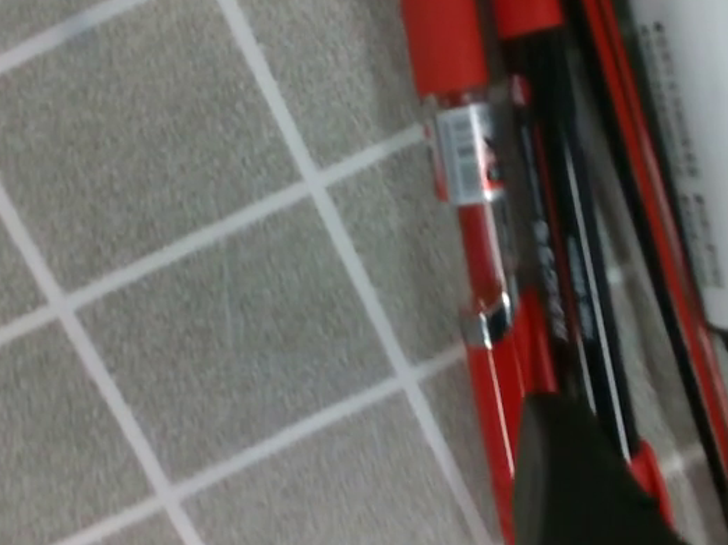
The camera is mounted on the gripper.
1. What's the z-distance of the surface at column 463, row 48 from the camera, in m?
0.137m.
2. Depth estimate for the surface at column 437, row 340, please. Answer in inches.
That's 6.0in.
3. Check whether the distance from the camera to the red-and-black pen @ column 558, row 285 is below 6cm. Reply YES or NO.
NO
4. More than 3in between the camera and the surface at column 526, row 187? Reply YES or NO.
YES
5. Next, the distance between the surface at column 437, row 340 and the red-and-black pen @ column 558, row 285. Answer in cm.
It comes to 2.4cm.
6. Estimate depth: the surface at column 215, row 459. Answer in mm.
151mm or so.
